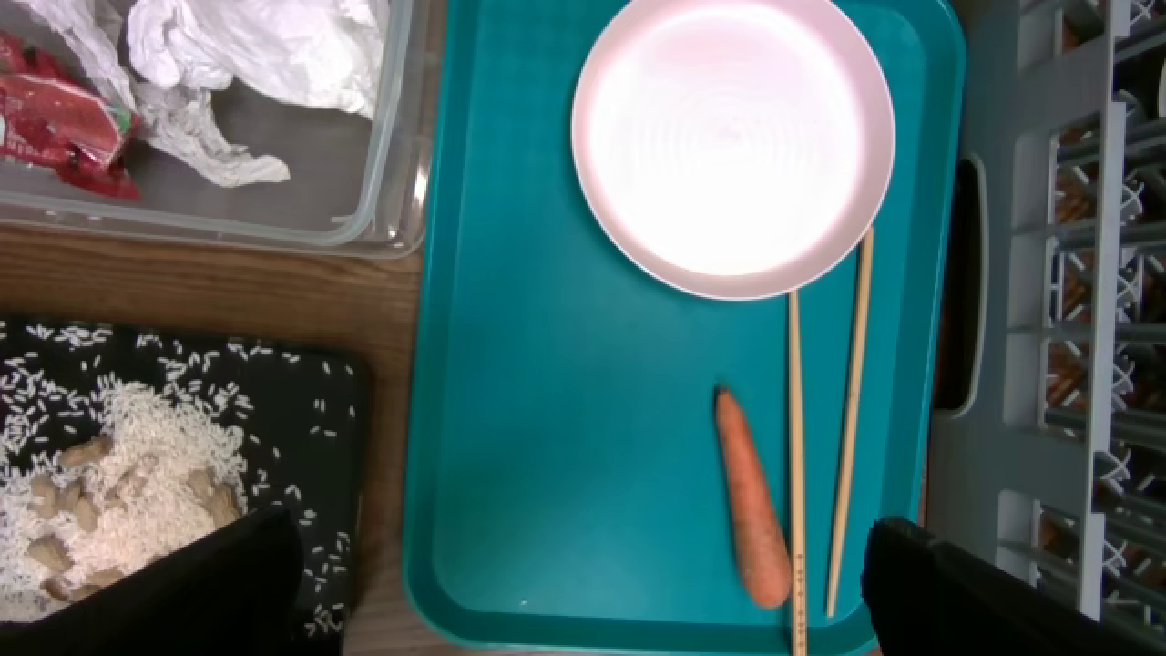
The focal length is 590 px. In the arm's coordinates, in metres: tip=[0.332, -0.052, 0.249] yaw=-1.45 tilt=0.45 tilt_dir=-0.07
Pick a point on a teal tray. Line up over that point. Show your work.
Teal tray: pixel (569, 540)
Spot straight below the gripper: (542, 381)
Gap right in the picture ≈ 0.016 m
Gap up in the picture ≈ -0.094 m
Picture right, in the arm's axes = (cos(yaw), sin(yaw)) = (cos(-1.45), sin(-1.45)) = (0.121, -0.993)
Picture up, in the arm's axes = (-sin(yaw), cos(yaw)) = (0.993, 0.121)
Move = gap right × picture right + gap up × picture up = 0.016 × (0.121, -0.993) + (-0.094) × (0.993, 0.121) = (-0.091, -0.027) m
New position = tip + move = (0.332, -0.052) + (-0.091, -0.027) = (0.241, -0.079) m
Distance to move = √((-0.091)² + (-0.027)²) = 0.095 m
Lined up to begin with (within 0.02 m)? 0.095 ≥ 0.02, so no
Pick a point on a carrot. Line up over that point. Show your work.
Carrot: pixel (762, 556)
Spot straight below the gripper: (542, 381)
Gap right in the picture ≈ 0.124 m
Gap up in the picture ≈ -0.097 m
Picture right, in the arm's axes = (cos(yaw), sin(yaw)) = (cos(-1.45), sin(-1.45)) = (0.121, -0.993)
Picture up, in the arm's axes = (-sin(yaw), cos(yaw)) = (0.993, 0.121)
Move = gap right × picture right + gap up × picture up = 0.124 × (0.121, -0.993) + (-0.097) × (0.993, 0.121) = (-0.081, -0.135) m
New position = tip + move = (0.332, -0.052) + (-0.081, -0.135) = (0.251, -0.187) m
Distance to move = √((-0.081)² + (-0.135)²) = 0.157 m
Lined up to begin with (within 0.02 m)? 0.157 ≥ 0.02, so no
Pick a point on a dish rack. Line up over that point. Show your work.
Dish rack: pixel (1046, 492)
Spot straight below the gripper: (542, 381)
Gap right in the picture ≈ 0.247 m
Gap up in the picture ≈ -0.047 m
Picture right, in the arm's axes = (cos(yaw), sin(yaw)) = (cos(-1.45), sin(-1.45)) = (0.121, -0.993)
Picture up, in the arm's axes = (-sin(yaw), cos(yaw)) = (0.993, 0.121)
Move = gap right × picture right + gap up × picture up = 0.247 × (0.121, -0.993) + (-0.047) × (0.993, 0.121) = (-0.017, -0.251) m
New position = tip + move = (0.332, -0.052) + (-0.017, -0.251) = (0.315, -0.303) m
Distance to move = √((-0.017)² + (-0.251)²) = 0.252 m
Lined up to begin with (within 0.02 m)? 0.252 ≥ 0.02, so no
